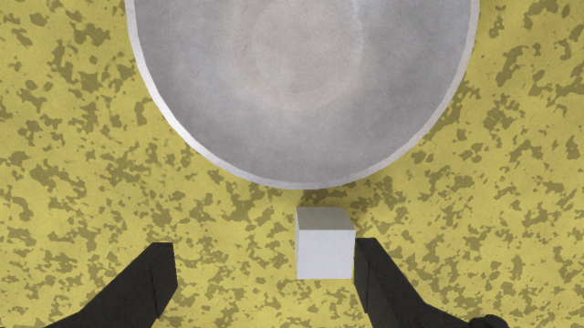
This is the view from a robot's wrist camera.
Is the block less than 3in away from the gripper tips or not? yes
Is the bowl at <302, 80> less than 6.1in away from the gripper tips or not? yes
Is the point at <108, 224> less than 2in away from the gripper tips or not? no
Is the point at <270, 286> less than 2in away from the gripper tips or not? no
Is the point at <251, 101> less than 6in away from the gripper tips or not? yes
